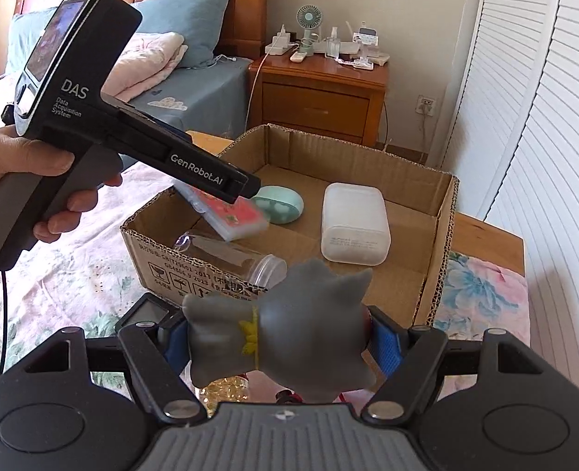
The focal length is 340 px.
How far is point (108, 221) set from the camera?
0.385 m

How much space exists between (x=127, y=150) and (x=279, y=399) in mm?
189

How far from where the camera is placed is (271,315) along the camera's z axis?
113mm

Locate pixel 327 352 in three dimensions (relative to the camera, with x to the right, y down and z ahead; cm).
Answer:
(1.3, 4.0, 11.2)

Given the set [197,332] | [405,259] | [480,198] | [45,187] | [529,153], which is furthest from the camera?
[480,198]

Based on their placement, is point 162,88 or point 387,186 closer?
point 387,186

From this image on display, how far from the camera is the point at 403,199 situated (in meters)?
0.409

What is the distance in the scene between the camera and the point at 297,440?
4.9cm

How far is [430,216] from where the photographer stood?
15.82 inches

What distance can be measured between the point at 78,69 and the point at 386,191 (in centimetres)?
36.2

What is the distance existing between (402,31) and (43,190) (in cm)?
146.3

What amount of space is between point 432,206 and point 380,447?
39.1 centimetres

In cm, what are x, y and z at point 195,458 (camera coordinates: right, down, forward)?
(-1.4, 3.3, 4.3)

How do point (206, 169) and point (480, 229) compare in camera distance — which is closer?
point (206, 169)

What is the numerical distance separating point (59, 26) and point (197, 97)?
0.864 m

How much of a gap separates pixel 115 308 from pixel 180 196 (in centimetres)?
12.8

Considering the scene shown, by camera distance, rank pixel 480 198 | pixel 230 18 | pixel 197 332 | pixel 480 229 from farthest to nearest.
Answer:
1. pixel 230 18
2. pixel 480 198
3. pixel 480 229
4. pixel 197 332

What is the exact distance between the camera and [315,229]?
369 millimetres

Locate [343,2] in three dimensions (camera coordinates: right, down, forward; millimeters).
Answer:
(227, -964, 1181)

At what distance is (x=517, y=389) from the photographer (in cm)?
5.4

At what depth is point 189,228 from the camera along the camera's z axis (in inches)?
13.97

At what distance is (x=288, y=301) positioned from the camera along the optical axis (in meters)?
0.115

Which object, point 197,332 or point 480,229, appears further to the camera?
point 480,229
